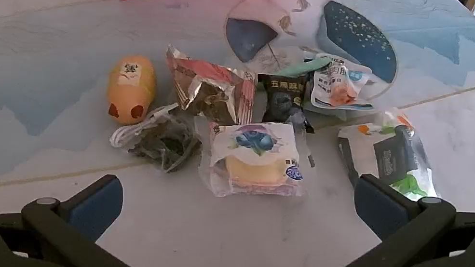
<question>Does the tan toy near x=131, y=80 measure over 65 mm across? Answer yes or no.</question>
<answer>no</answer>
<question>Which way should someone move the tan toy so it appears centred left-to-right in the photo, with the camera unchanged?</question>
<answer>right</answer>
